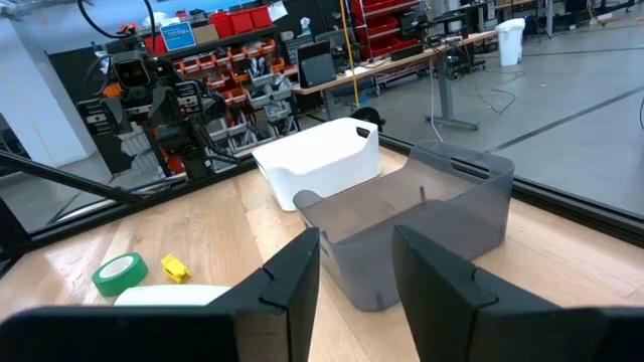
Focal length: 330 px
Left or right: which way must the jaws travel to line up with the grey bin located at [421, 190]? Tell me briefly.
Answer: Looks like right.
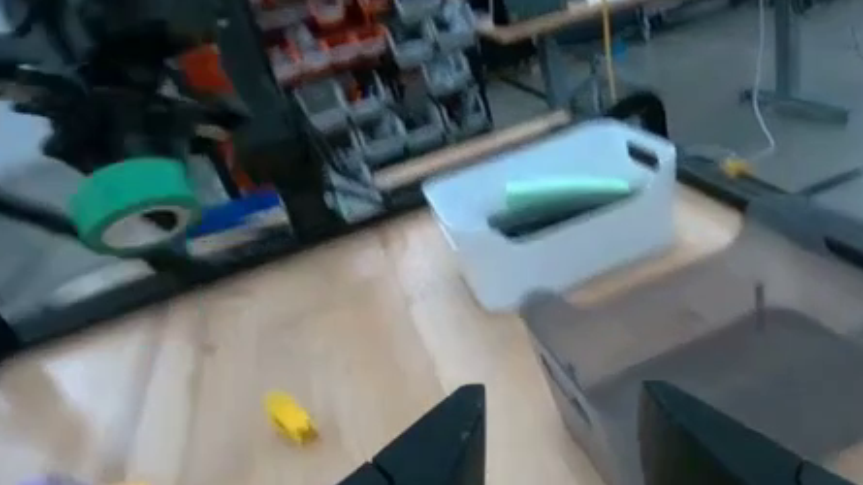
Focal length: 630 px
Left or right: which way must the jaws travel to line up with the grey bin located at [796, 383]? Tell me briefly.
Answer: Looks like right.
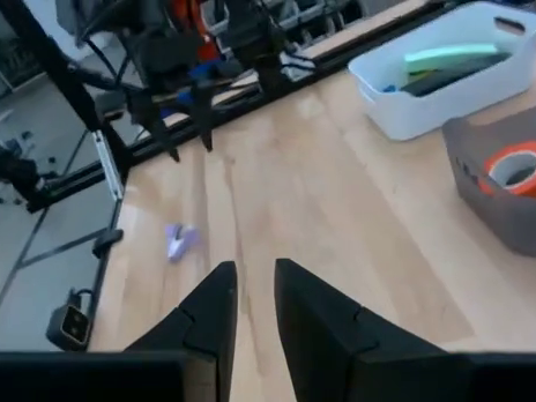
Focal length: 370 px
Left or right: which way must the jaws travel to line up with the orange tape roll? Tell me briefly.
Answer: Looks like right.
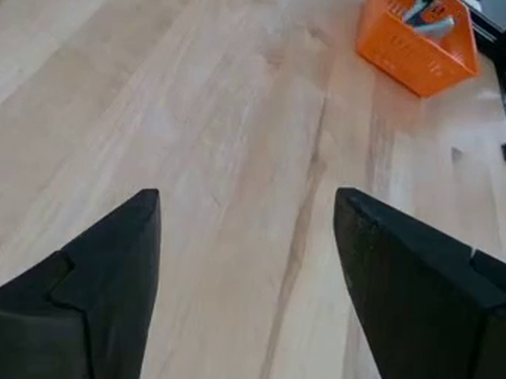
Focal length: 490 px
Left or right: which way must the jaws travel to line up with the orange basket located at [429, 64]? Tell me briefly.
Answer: Looks like right.
